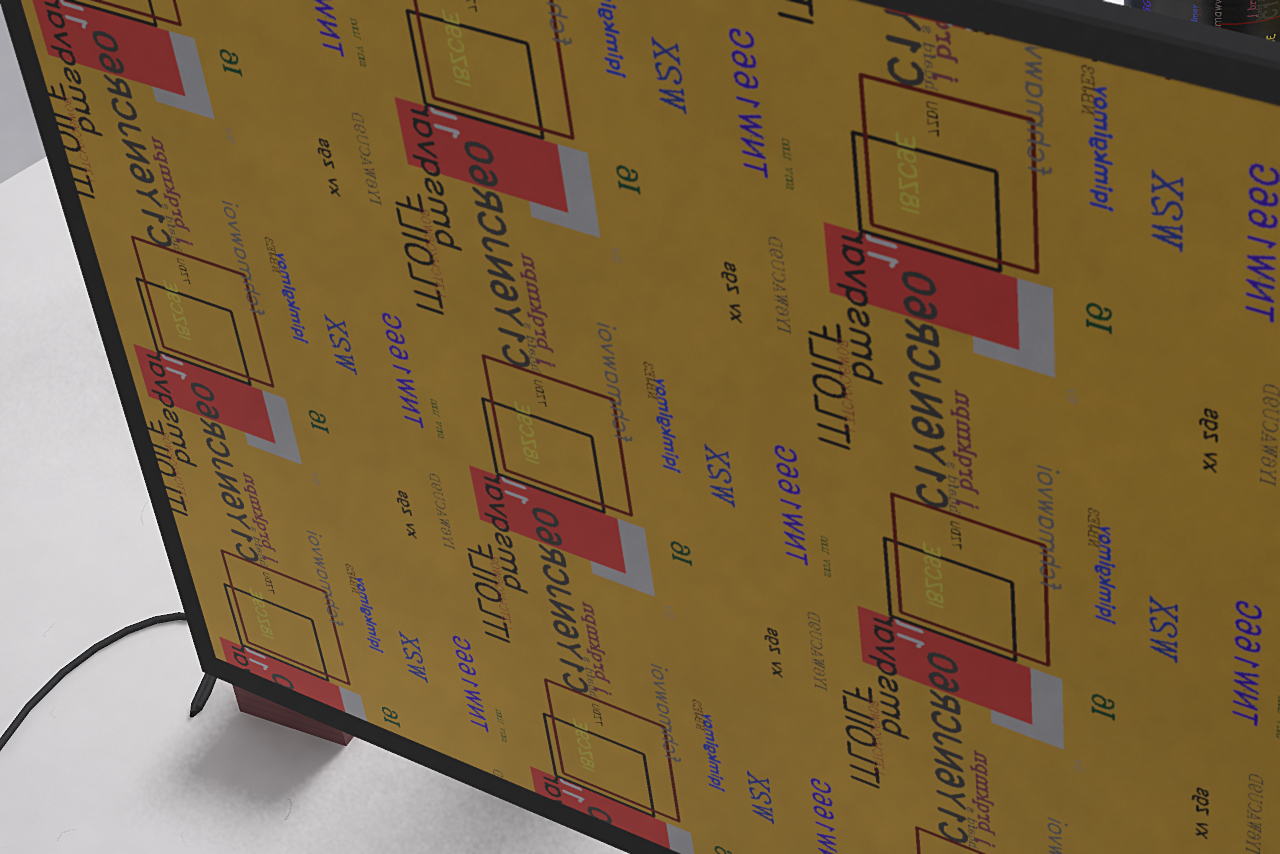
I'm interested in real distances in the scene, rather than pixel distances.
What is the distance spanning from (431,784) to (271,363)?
30.4cm

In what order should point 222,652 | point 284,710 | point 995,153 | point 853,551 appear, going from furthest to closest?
point 284,710, point 222,652, point 853,551, point 995,153

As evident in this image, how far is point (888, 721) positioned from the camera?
0.722 meters

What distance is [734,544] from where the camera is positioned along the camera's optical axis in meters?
0.713

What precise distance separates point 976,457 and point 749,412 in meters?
0.061

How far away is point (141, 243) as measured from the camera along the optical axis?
2.549ft

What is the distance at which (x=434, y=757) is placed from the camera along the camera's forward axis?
860 mm

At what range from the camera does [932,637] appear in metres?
0.692

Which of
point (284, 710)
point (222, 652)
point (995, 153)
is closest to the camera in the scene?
point (995, 153)

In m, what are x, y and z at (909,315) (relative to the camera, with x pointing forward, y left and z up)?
(0.627, -0.058, 0.024)

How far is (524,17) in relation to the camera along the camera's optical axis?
2.091ft

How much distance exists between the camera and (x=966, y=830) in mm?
732

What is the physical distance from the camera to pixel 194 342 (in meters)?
0.792

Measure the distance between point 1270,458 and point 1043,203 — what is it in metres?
0.071

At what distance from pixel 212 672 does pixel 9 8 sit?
24.5cm

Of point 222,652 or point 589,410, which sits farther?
point 222,652

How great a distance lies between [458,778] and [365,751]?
8.12 inches

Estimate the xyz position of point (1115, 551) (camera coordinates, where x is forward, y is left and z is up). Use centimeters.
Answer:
(63.7, -10.5, -2.7)

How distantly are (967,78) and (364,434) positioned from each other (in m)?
0.252

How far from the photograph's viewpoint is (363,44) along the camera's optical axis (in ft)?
2.211

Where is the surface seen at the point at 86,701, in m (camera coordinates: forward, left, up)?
(1.096, 0.210, -0.104)

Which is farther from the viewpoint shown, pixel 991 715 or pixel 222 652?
pixel 222 652
